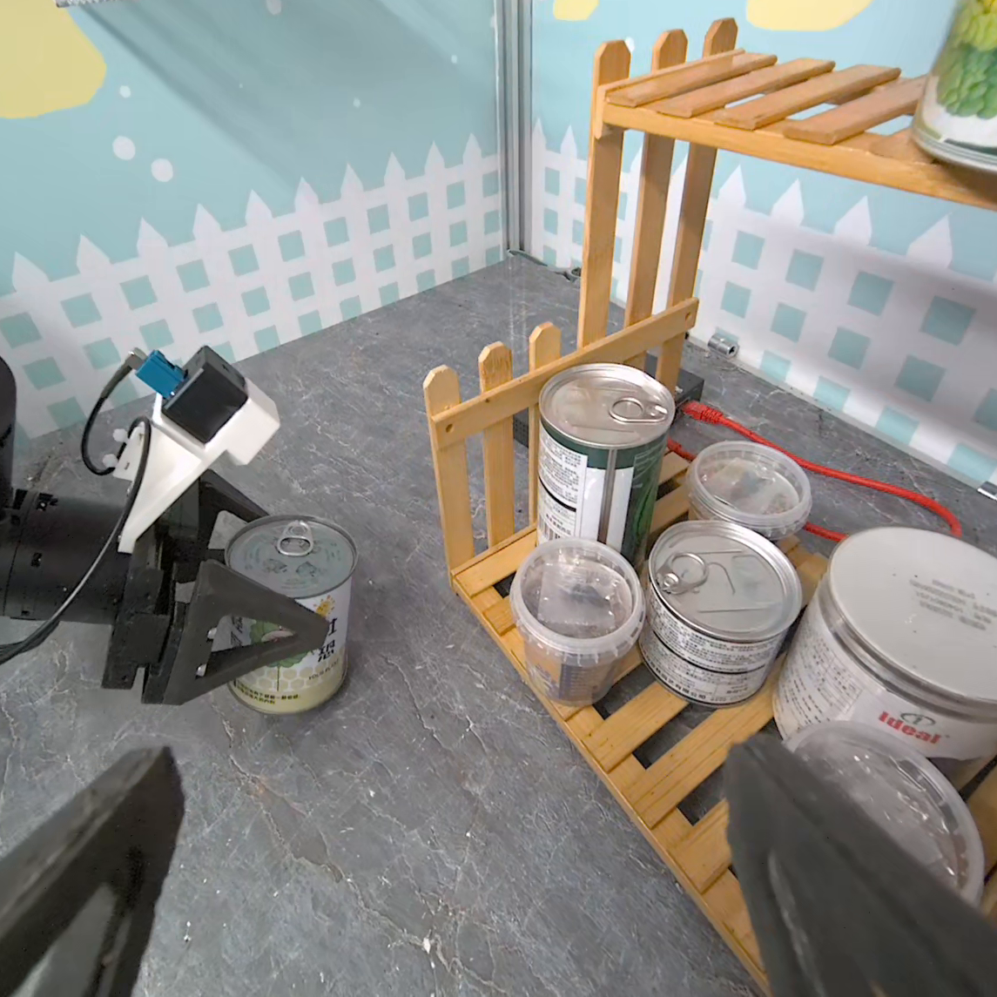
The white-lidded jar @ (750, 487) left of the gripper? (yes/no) no
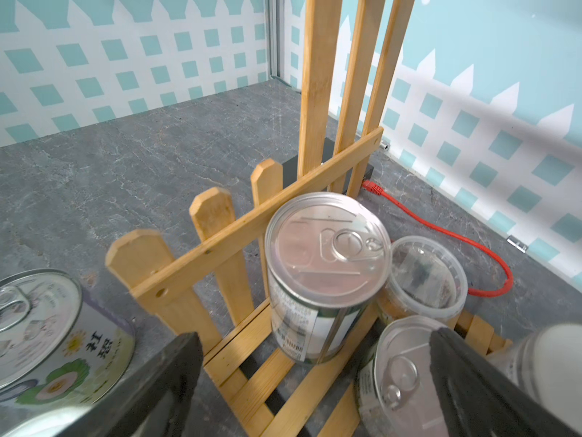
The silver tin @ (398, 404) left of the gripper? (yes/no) no
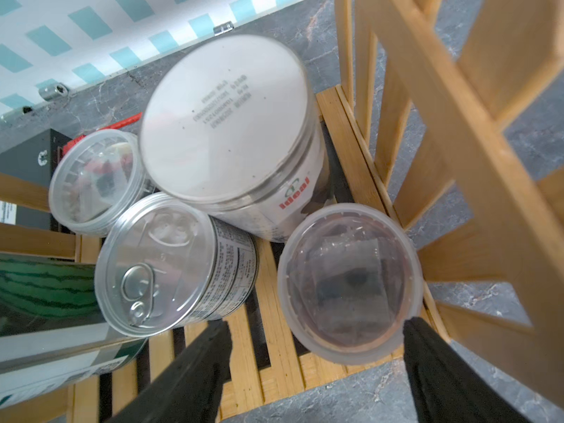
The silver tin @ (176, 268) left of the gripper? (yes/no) yes
